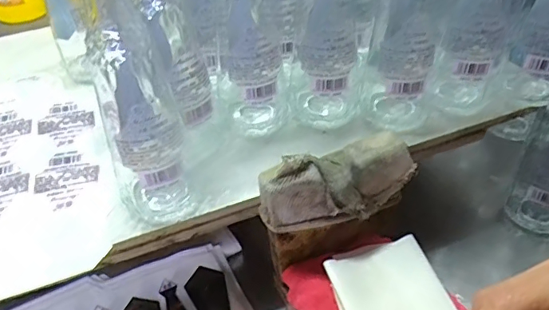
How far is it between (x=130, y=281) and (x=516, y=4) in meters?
0.486

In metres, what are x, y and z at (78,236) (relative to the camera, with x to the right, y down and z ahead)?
(-0.155, 0.065, 0.384)

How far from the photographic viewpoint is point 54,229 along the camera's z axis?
389 mm

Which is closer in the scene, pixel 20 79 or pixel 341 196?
pixel 341 196

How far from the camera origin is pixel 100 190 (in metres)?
0.414

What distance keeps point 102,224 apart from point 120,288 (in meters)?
0.103

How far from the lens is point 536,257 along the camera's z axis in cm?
50.9

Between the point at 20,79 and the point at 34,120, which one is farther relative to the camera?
the point at 20,79

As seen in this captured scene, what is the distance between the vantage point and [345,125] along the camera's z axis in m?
0.473

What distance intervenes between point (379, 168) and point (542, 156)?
8.40 inches

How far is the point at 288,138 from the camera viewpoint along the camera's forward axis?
47.2 centimetres

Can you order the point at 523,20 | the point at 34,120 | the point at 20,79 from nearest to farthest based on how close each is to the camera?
the point at 523,20 → the point at 34,120 → the point at 20,79

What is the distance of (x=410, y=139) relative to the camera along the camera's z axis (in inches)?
18.47

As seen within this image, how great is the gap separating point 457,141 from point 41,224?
394mm

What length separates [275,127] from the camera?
0.464 meters

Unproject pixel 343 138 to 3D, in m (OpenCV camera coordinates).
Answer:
(0.067, -0.016, 0.473)

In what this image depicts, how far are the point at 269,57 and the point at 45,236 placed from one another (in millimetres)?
232

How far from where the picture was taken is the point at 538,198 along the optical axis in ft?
1.622

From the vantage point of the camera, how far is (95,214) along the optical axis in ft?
1.294

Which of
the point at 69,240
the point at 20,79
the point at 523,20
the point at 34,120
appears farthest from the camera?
the point at 20,79

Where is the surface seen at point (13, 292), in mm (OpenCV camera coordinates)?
(-193, 101, 358)

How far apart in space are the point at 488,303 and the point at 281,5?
1.001ft
